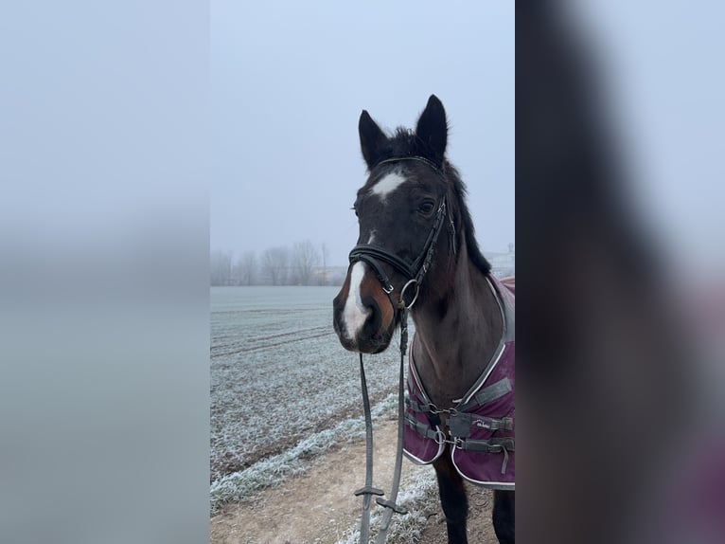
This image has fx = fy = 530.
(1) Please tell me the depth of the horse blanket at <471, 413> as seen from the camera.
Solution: about 63.8in
